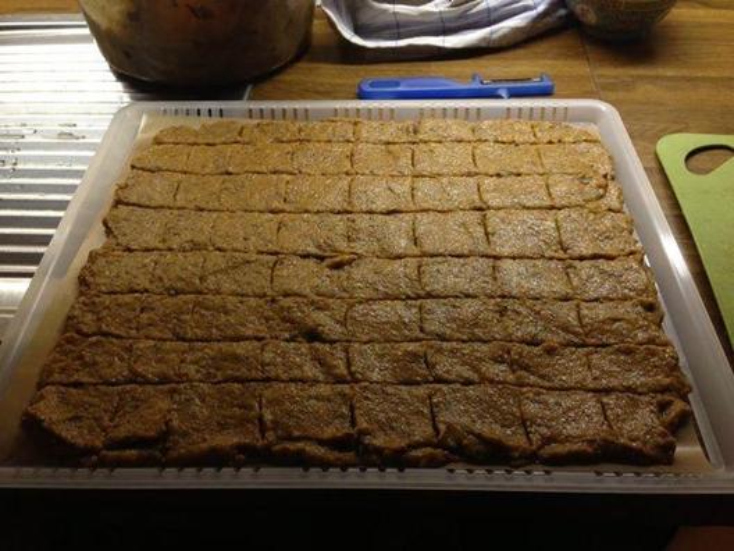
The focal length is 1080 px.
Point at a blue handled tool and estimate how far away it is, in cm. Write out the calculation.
Location: (452, 88)
Edge pixels: (357, 88), (553, 86)
Size in the image = √((553 − 357)² + (88 − 86)²) = 196 px
True size ≈ 15.1 cm
Depth = focal length × true size / size in the image = 1080 × 15.1 / 196 = 83.2 cm
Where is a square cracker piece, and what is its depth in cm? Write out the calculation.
Location: (637, 369)
Edge pixels: (590, 363), (684, 377)
Size in the image = √((684 − 590)² + (377 − 363)²) = 95 px
True size ≈ 5.7 cm
Depth = focal length × true size / size in the image = 1080 × 5.7 / 95 = 64.8 cm
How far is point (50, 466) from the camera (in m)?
0.616
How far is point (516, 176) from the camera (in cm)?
75.7
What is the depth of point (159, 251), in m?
0.711
